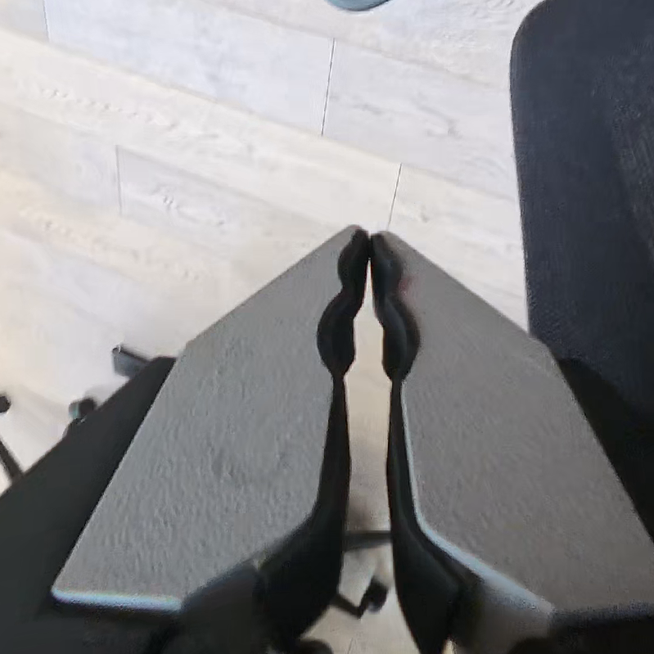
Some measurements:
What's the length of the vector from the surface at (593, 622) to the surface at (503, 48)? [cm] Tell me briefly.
Roughly 99.5 centimeters in a straight line.
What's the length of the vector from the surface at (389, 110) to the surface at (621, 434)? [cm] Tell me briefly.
Roughly 104.7 centimeters in a straight line.
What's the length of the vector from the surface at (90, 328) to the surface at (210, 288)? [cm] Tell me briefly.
Roughly 45.4 centimeters in a straight line.
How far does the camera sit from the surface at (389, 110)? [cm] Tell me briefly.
Roughly 105.8 centimeters from the viewpoint.
